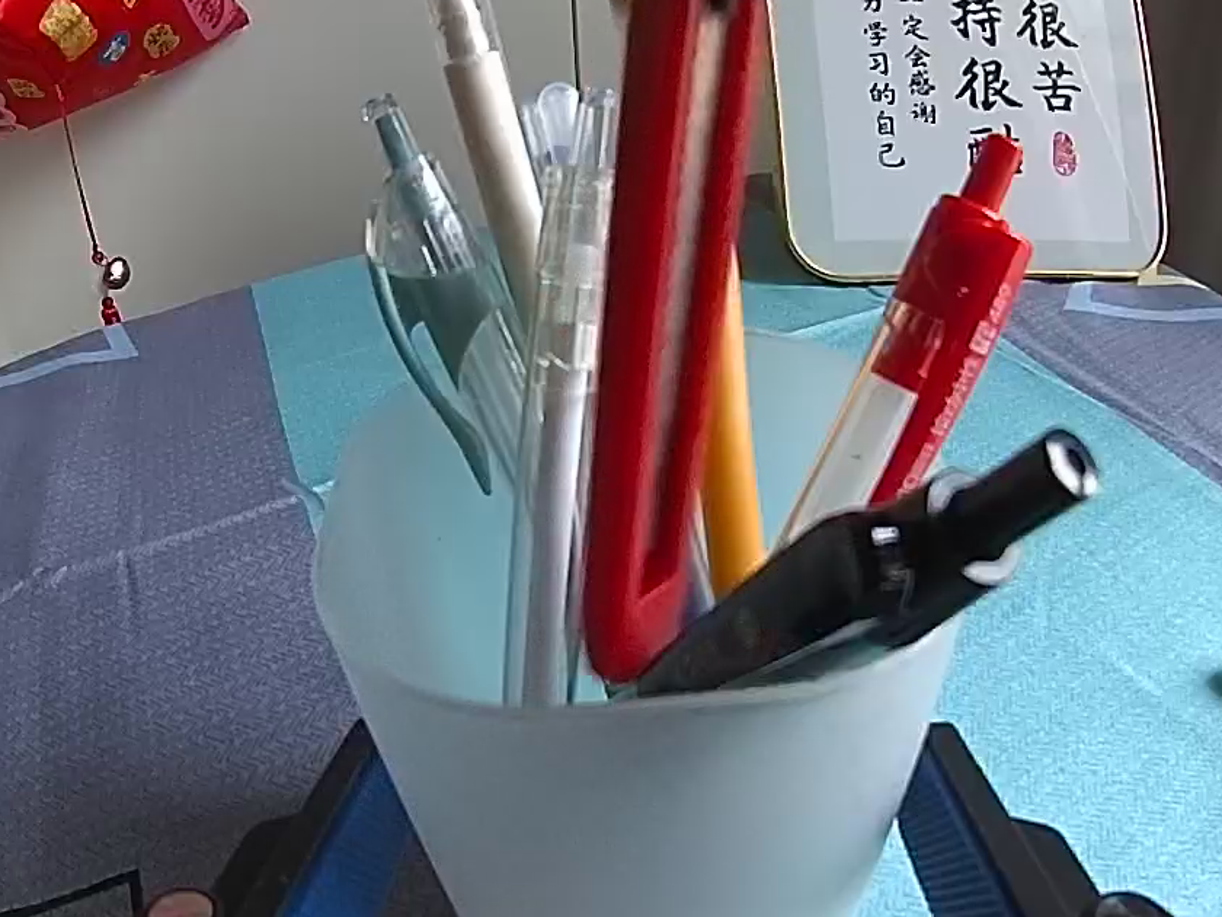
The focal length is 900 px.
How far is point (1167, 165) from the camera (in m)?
0.76
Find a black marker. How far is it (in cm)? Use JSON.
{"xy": [864, 575], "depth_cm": 6.0}
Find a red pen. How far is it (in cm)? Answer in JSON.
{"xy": [939, 344], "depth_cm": 9.2}
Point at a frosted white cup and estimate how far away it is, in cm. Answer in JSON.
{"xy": [662, 839], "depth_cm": 8.4}
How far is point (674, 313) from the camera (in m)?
0.07
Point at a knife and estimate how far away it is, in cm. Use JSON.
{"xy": [662, 213], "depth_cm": 7.0}
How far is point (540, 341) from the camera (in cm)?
10.0
